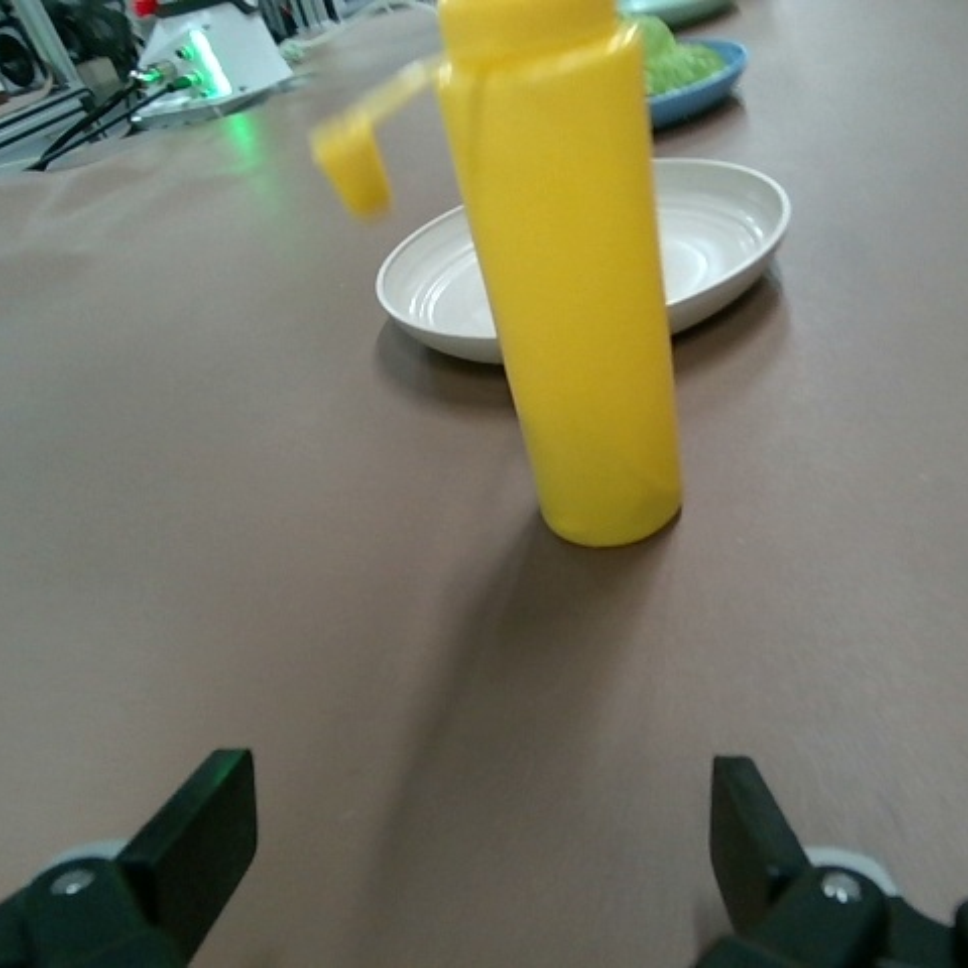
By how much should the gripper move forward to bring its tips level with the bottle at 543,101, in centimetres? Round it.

1 centimetre

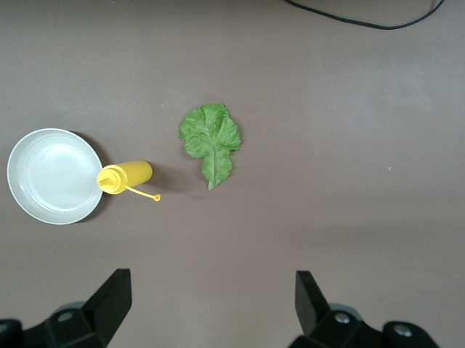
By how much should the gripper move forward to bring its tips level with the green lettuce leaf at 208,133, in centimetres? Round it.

41 centimetres

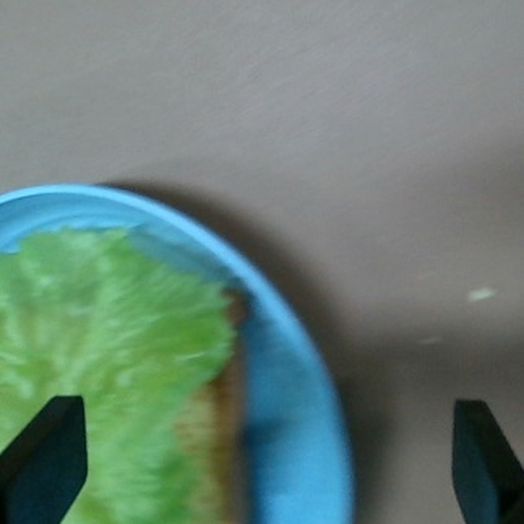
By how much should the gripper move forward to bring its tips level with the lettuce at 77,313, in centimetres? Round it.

5 centimetres

